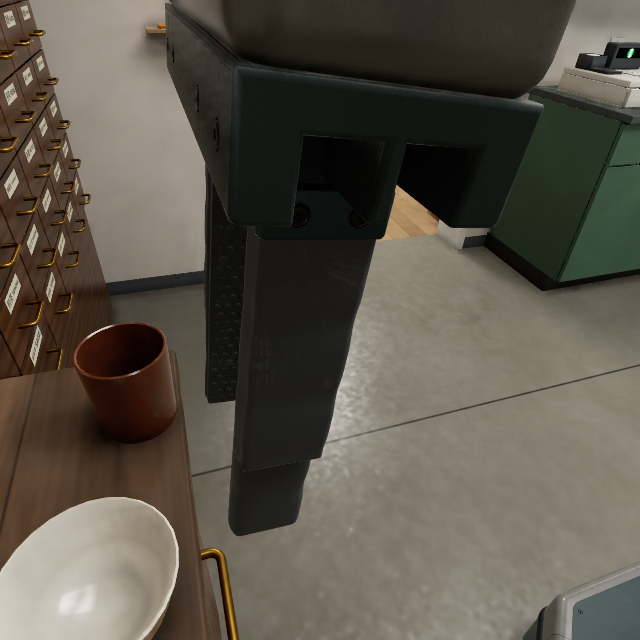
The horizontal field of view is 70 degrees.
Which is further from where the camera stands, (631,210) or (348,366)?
(631,210)

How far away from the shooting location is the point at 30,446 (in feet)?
1.408

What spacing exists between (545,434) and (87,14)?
6.860 ft

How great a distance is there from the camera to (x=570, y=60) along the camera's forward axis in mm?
2152

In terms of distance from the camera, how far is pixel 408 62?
0.186ft

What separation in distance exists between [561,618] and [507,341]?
1236mm

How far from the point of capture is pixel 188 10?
0.293ft

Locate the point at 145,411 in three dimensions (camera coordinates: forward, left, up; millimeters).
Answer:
(416, 161, -84)

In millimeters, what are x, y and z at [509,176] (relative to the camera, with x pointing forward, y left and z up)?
(72, -30, 23)

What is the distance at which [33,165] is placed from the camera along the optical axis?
3.686 feet

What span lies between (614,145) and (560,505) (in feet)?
4.621

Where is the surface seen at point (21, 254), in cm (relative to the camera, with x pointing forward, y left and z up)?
(93.0, 61.5, 13.5)

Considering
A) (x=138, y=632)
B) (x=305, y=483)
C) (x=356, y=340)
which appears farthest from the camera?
(x=356, y=340)

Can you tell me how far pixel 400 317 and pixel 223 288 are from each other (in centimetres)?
192.9

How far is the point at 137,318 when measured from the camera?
197.8 cm

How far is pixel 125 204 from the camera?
1892 millimetres

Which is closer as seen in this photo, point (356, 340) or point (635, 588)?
point (635, 588)

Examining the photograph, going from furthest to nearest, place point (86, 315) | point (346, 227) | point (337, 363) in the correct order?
point (86, 315) > point (337, 363) > point (346, 227)

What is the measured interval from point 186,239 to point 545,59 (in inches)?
83.91

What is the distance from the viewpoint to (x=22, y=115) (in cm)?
110.1

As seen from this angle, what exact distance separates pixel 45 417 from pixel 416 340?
1.628 m

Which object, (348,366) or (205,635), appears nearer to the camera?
(205,635)

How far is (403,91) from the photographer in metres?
0.059
